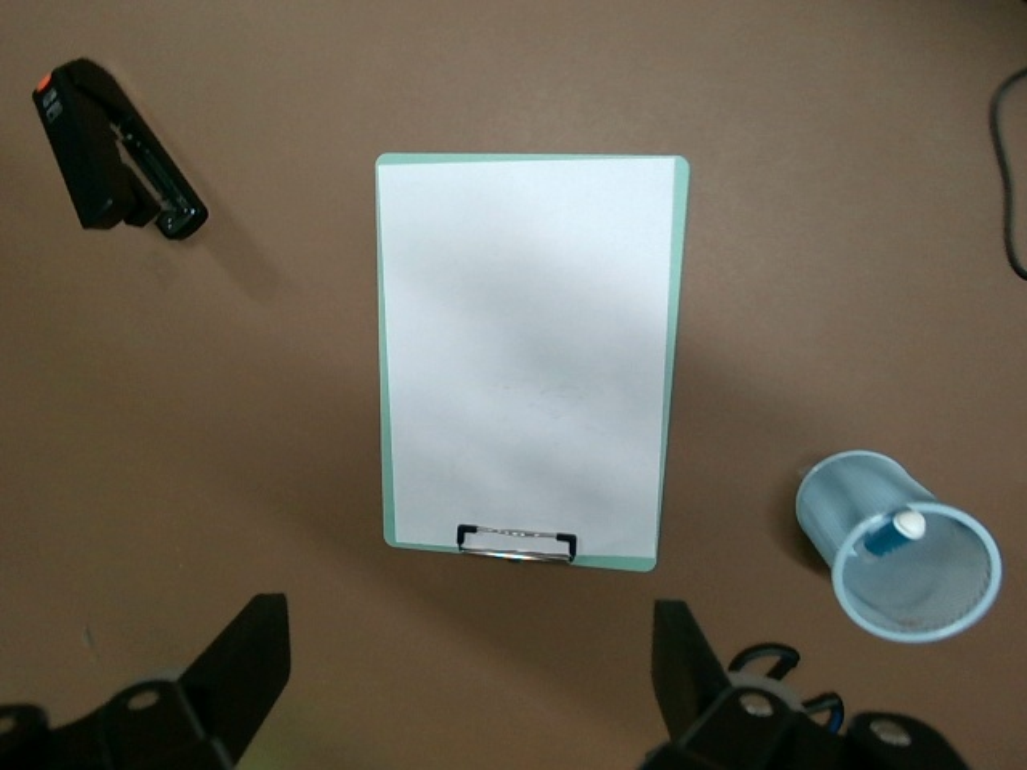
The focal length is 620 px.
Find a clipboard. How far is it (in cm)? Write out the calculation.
Location: (530, 268)
Endpoints: (529, 559), (532, 157)
Apparent size = sqrt((532 - 529)^2 + (559 - 157)^2) = 402 px
Real size: about 30.4 cm
Depth = focal length * real size / apparent size = 620 * 30.4 / 402 = 46.9 cm
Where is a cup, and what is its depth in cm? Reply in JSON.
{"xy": [915, 562], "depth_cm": 41.5}
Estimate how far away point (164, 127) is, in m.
0.472
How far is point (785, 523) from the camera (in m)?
0.464
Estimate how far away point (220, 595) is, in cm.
55.9
